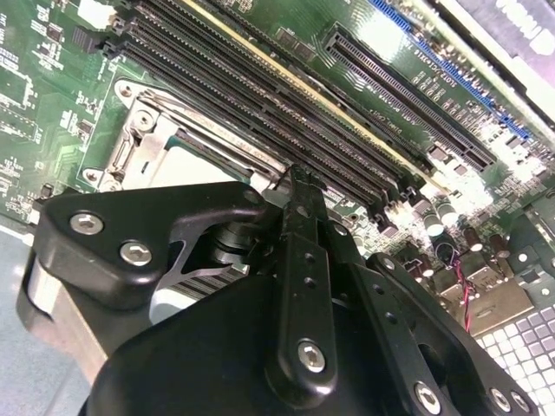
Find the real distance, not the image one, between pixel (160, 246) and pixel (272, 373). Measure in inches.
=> approx. 1.4 in
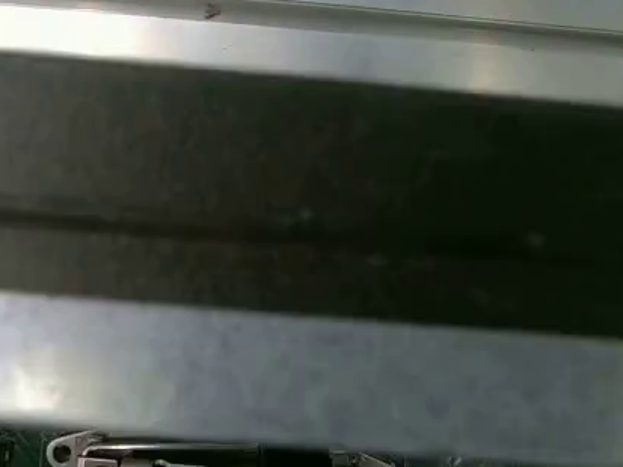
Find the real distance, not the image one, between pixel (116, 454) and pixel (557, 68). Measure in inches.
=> approx. 7.8 in
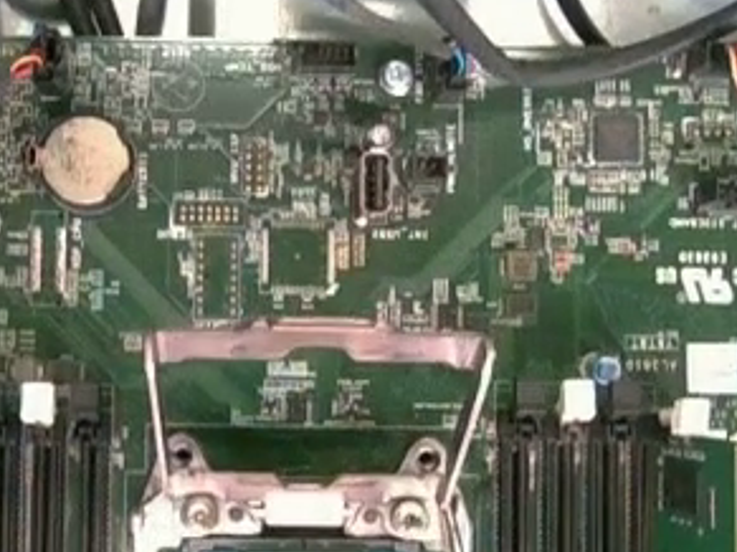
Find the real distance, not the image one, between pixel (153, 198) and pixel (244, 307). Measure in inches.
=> approx. 1.3 in
